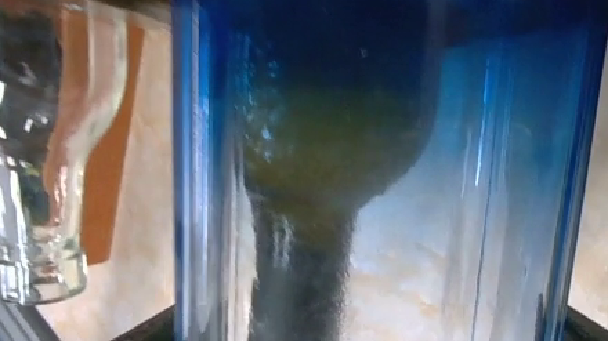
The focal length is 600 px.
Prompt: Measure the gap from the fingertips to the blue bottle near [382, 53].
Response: It measures 8.2 cm.

